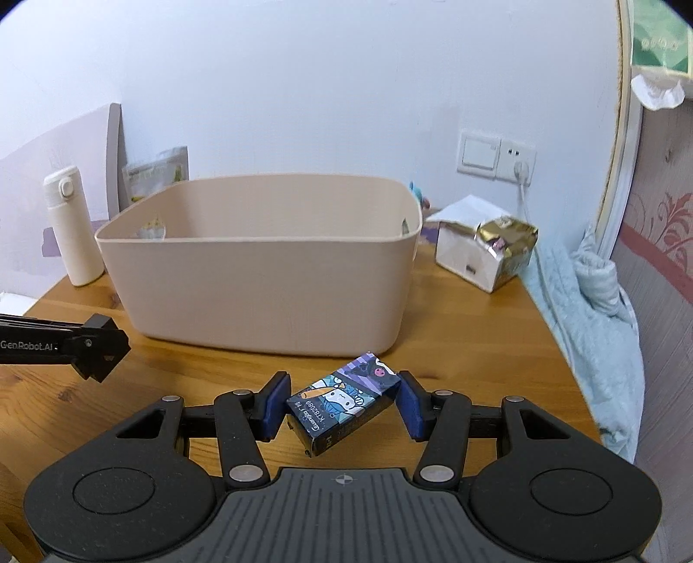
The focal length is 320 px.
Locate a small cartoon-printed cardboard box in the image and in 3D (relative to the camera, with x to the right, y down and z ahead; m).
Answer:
(344, 400), at (0.000, 0.038, 0.124)

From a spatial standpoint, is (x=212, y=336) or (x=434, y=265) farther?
(x=434, y=265)

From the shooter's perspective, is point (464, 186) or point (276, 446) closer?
point (276, 446)

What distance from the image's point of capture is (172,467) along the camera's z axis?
0.176ft

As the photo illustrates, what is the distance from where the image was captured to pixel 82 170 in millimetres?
563

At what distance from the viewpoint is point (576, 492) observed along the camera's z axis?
0.138 feet

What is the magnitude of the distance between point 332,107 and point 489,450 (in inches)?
24.28

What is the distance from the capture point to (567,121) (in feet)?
1.595

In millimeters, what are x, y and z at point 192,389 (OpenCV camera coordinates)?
(-128, 71, 246)

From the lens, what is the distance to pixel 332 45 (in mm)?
474

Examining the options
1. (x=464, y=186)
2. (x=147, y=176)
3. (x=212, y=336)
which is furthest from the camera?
(x=464, y=186)

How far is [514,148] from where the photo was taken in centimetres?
54.6

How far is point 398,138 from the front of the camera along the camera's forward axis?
575mm

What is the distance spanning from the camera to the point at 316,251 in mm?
204

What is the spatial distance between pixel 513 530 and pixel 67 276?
0.631 meters

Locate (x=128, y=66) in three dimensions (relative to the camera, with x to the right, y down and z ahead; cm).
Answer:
(-51.5, -57.0, 47.9)

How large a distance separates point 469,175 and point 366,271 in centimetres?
51.7

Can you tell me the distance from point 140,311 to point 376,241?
0.215 meters
